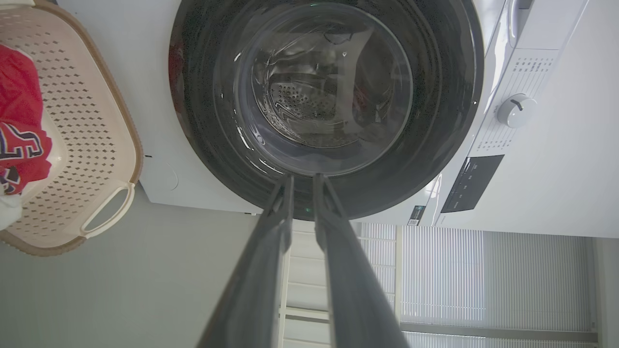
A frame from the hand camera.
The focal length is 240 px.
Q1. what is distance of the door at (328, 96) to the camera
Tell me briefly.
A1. I'd say 0.454 meters.

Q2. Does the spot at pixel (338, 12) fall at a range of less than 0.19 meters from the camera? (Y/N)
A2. N

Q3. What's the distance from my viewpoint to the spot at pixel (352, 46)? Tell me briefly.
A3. Depth: 0.396 meters.

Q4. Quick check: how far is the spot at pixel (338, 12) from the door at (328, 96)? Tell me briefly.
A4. Approximately 0.139 meters.

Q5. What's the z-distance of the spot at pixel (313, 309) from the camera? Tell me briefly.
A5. Around 1.748 meters.

